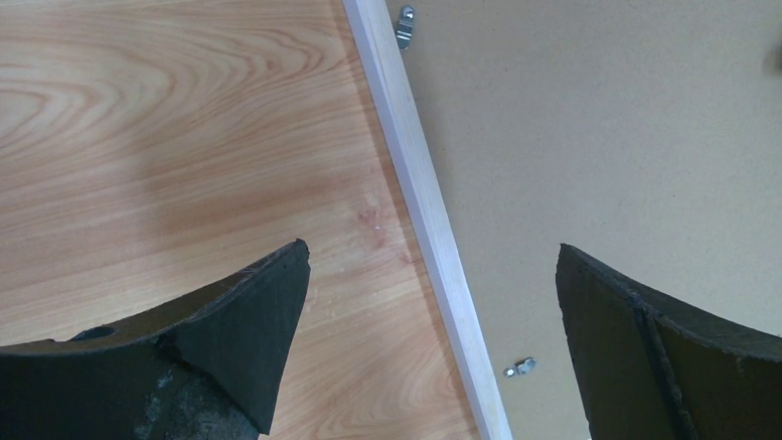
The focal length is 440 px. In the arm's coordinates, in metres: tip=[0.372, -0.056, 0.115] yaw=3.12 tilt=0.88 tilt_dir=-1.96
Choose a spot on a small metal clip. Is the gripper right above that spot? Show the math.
Small metal clip: at (407, 12)
Spot straight below the gripper: (355, 216)
Offset right in the picture ≈ 0.023 m
Offset up in the picture ≈ 0.109 m
Picture right, in the arm's axes = (cos(yaw), sin(yaw)) = (cos(3.12), sin(3.12)) = (-1.000, 0.022)
Picture up, in the arm's axes = (-sin(yaw), cos(yaw)) = (-0.022, -1.000)
Move = offset right × picture right + offset up × picture up = 0.023 × (-1.000, 0.022) + 0.109 × (-0.022, -1.000) = (-0.025, -0.108) m
Target = tip + move = (0.372, -0.056) + (-0.025, -0.108) = (0.347, -0.164) m
Distance to move = √((-0.025)² + (-0.108)²) = 0.111 m
Lined up (within 0.02 m)? 0.111 ≥ 0.02, so no
